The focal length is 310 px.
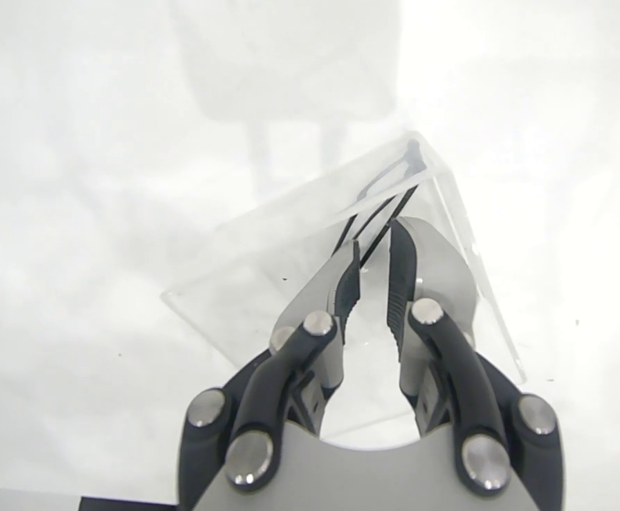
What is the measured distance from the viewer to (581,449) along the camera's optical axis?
19.0cm

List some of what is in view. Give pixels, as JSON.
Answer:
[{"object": "small clear plastic holder", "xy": [288, 223]}]

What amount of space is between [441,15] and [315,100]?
0.047 meters

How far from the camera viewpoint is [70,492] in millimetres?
305

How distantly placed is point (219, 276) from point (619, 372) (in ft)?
0.731

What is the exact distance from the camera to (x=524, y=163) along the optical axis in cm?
10.0

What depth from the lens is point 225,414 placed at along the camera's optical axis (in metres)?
0.077

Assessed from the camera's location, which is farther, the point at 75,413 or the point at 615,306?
the point at 75,413

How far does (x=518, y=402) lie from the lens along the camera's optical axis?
0.213 feet

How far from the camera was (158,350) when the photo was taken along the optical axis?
0.188 m

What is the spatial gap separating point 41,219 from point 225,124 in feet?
0.298

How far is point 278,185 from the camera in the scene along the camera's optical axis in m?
0.123

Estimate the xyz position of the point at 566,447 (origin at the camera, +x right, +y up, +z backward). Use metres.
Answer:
(0.178, -0.134, -0.190)

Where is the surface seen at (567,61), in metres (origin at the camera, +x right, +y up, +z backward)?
(0.082, 0.063, -0.081)

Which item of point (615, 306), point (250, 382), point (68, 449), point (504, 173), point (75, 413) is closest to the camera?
point (250, 382)

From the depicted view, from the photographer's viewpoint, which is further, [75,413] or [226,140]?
[75,413]

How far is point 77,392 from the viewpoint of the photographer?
219 mm

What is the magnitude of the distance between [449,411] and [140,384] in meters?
0.194
